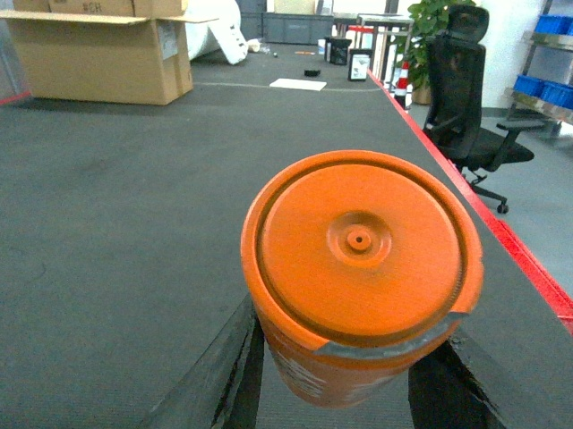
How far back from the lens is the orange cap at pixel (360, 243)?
The orange cap at pixel (360, 243) sits about 6.5 cm away.
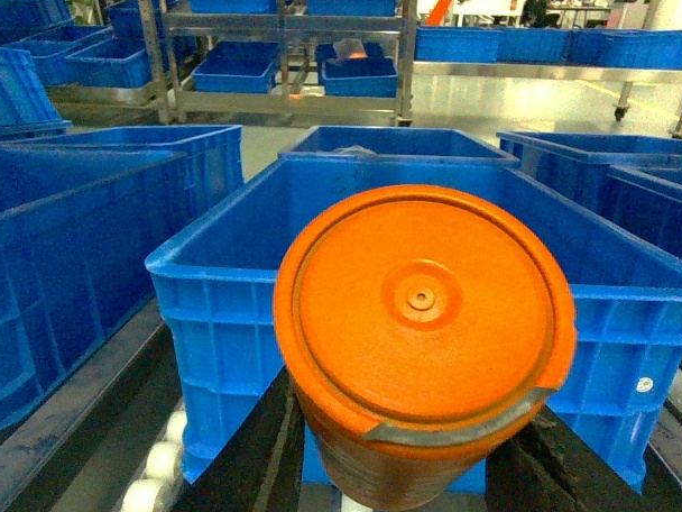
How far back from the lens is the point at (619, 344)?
The point at (619, 344) sits about 25.1 cm away.
